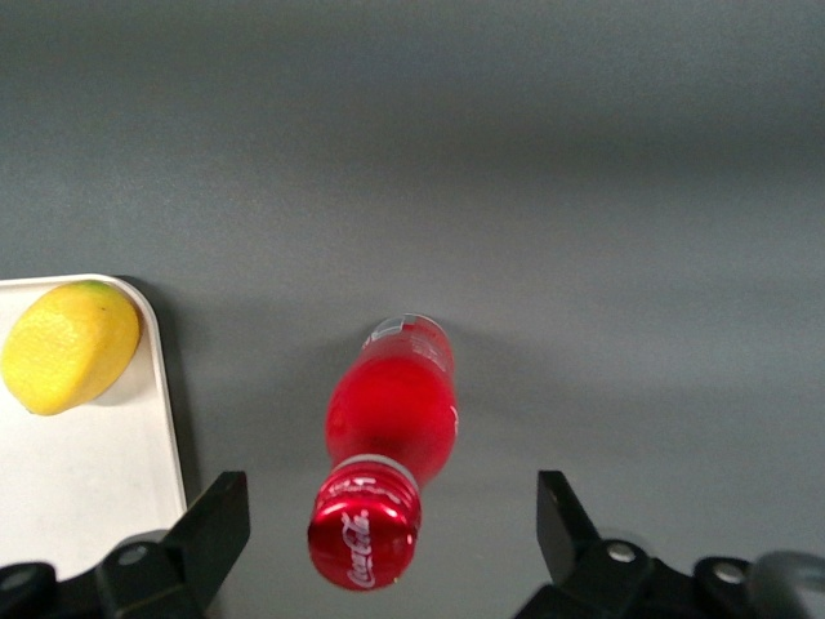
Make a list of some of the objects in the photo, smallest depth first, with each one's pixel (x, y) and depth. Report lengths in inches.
1. red coca-cola bottle: [392, 417]; 6.5 in
2. yellow lemon: [77, 338]; 9.7 in
3. white tray: [77, 482]; 12.3 in

